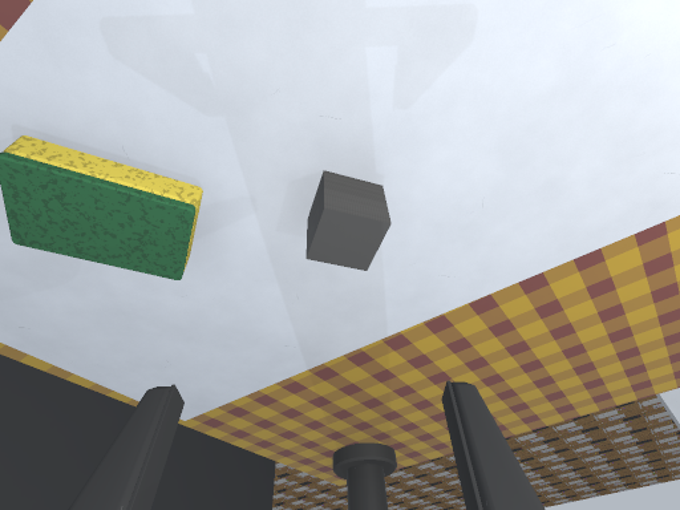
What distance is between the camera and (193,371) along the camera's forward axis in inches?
15.06

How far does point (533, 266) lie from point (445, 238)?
81 millimetres

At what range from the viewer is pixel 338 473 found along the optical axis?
540 millimetres

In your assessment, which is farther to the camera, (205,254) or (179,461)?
(179,461)

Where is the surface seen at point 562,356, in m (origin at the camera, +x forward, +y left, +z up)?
(0.393, -0.227, -0.104)

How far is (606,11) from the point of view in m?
0.183

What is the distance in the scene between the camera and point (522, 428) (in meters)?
0.511

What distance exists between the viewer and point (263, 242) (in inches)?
10.72

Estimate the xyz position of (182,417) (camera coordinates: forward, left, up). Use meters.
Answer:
(0.449, 0.183, -0.190)

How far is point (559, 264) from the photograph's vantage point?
0.301 meters

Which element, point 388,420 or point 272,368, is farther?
point 388,420

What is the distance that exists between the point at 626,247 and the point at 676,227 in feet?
0.110

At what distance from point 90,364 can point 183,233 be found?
0.230 m

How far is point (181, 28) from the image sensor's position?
0.594 feet

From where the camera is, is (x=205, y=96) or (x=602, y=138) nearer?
(x=205, y=96)

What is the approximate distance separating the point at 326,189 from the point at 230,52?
8.3cm

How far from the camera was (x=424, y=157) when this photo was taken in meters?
0.232

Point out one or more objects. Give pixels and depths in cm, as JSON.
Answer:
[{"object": "cube", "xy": [347, 222], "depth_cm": 21.4}, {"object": "sponge", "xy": [97, 209], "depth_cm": 21.7}]
